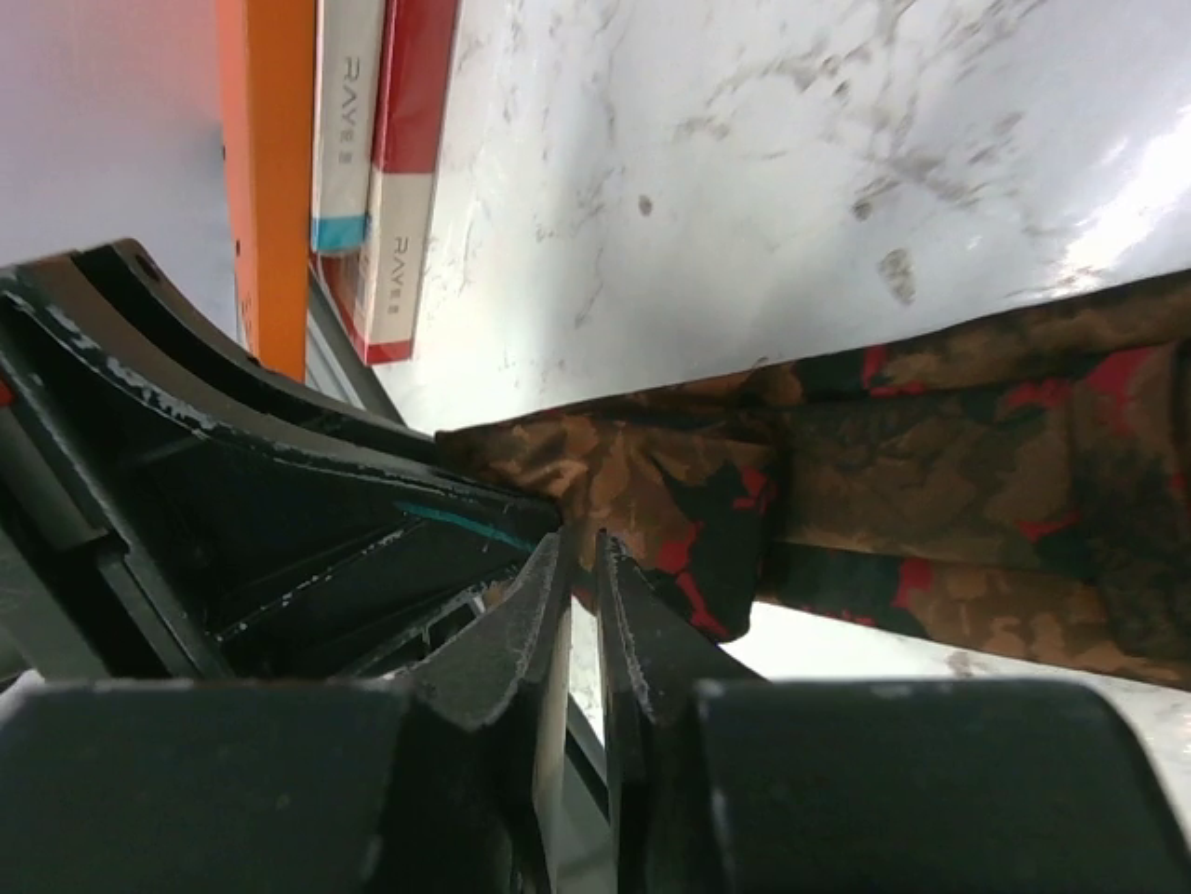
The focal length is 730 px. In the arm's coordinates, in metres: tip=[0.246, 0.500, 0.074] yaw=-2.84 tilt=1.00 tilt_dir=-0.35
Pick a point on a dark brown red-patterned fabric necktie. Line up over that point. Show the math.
Dark brown red-patterned fabric necktie: pixel (970, 485)
Spot straight below the gripper: (648, 526)
Gap right in the image ≈ 0.055 m
Gap up in the image ≈ 0.019 m
Image right, in the arm's axes = (cos(yaw), sin(yaw)) = (cos(-2.84), sin(-2.84)) = (-0.955, -0.297)
Image up, in the arm's axes = (-sin(yaw), cos(yaw)) = (0.297, -0.955)
Move = gap right × image right + gap up × image up = 0.055 × (-0.955, -0.297) + 0.019 × (0.297, -0.955) = (-0.047, -0.034) m
Goal = tip + move = (0.246, 0.500) + (-0.047, -0.034) = (0.199, 0.466) m
Length of the move = √((-0.047)² + (-0.034)²) = 0.058 m
Lined up already (within 0.02 m)? 0.058 ≥ 0.02, so no
